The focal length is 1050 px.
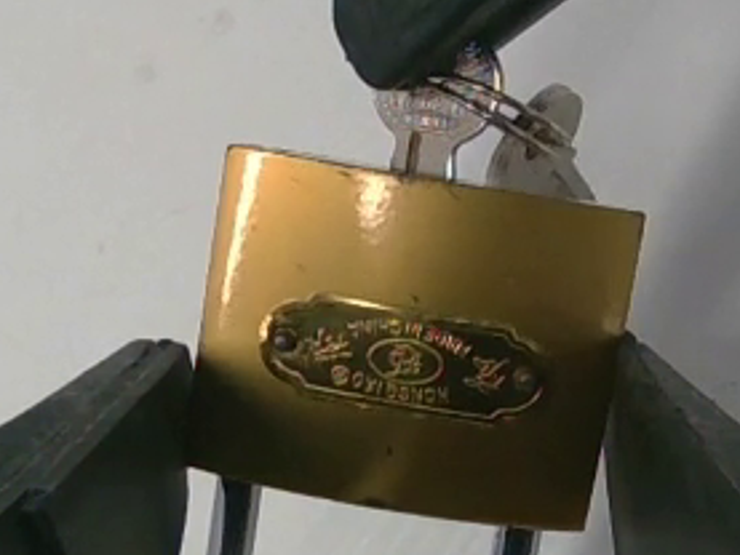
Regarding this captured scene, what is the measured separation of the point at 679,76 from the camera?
243 mm

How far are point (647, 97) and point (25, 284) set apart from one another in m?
0.202

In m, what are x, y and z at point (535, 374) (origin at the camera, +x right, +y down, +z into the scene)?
(0.022, 0.013, 0.135)

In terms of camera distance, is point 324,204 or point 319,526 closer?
point 324,204

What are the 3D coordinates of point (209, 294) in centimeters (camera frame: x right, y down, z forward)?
(-2.1, 0.2, 14.1)

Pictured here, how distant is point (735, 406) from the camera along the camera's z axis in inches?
8.80

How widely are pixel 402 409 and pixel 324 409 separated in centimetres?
1.0

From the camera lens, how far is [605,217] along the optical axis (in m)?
0.134

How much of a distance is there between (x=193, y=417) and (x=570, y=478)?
0.051m

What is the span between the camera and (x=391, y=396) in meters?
0.136

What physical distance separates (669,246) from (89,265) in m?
0.177

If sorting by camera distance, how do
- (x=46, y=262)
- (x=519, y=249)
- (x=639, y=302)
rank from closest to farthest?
(x=519, y=249)
(x=639, y=302)
(x=46, y=262)

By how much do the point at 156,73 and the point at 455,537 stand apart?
0.170m

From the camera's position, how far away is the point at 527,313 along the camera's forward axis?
134 millimetres

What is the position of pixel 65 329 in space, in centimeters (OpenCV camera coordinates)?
(-9.2, 1.6, 32.5)

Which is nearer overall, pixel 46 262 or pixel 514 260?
pixel 514 260

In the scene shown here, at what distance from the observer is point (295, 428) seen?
13.9 centimetres

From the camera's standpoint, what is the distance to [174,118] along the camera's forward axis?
318 mm

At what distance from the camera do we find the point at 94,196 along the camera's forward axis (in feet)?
1.078

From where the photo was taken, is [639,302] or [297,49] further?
[297,49]

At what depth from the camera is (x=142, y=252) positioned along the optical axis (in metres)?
0.315

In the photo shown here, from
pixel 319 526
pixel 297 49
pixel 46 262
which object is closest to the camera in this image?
pixel 319 526

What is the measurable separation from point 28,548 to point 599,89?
0.194 meters
